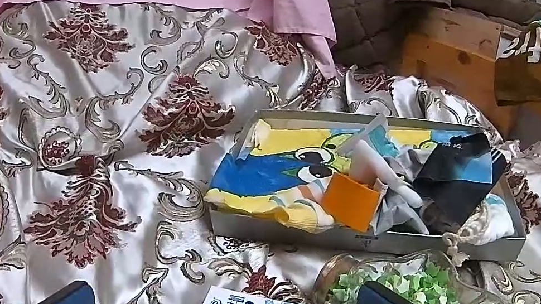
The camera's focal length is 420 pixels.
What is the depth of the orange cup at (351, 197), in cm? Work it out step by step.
Real size ~ 4.4 cm
Edge pixels: (339, 223), (359, 182)
Apparent size = sqrt((359 - 339)**2 + (223 - 182)**2) = 46 px
Distance from the camera = focal length * real size / apparent size = 420 * 4.4 / 46 = 40.2 cm
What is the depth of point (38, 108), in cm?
52.3
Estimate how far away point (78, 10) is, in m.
0.707
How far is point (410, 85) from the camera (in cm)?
69.5
